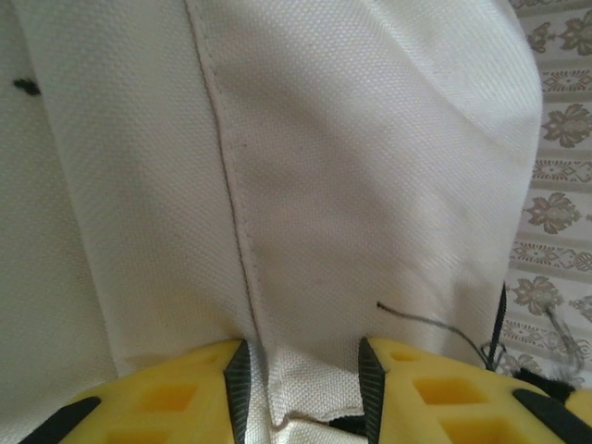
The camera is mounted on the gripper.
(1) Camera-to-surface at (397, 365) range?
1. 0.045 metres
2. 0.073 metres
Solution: 2
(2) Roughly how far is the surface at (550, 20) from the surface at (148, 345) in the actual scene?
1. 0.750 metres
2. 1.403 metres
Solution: 1
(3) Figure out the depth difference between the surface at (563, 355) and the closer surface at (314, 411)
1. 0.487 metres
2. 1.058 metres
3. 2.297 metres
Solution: 1
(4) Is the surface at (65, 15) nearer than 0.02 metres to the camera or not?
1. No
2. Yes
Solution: 1
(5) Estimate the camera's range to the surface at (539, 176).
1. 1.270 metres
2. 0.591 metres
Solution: 2
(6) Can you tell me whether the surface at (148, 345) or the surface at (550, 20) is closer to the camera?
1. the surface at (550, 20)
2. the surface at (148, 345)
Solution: 2
